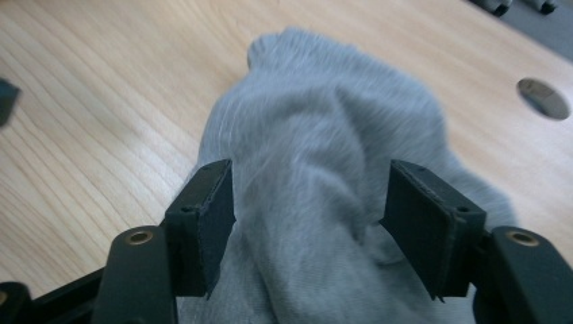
Prompt: Tell me the distance from the viewpoint to the spot at pixel (449, 37).
A) 0.134 metres
B) 0.287 metres
C) 0.617 metres
Response: B

Prompt: How far does the spot at pixel (552, 99) lie from the point of view of this shot?
A) 0.273 metres
B) 0.736 metres
C) 0.448 metres
D) 1.208 metres
Response: A

Prompt: Figure out whether the spot at pixel (525, 30) or the spot at pixel (449, 239) is nearer the camera.
A) the spot at pixel (449, 239)
B) the spot at pixel (525, 30)
Response: A

Prompt: Please determine how far apart the spot at pixel (449, 239) and the spot at pixel (518, 89) are.
A) 1.750 metres
B) 0.516 metres
C) 0.280 metres
D) 0.950 metres
Response: C

Prompt: Find the distance between the spot at pixel (199, 290) and the camera.
A) 0.071 metres
B) 0.039 metres
Response: A

Prompt: The spot at pixel (518, 89) or the spot at pixel (458, 204), which one's closer?
A) the spot at pixel (518, 89)
B) the spot at pixel (458, 204)
Response: B

Prompt: Between the spot at pixel (199, 290) and the spot at pixel (449, 37), how far is it?
A) 0.160 metres
B) 0.322 metres
Response: B

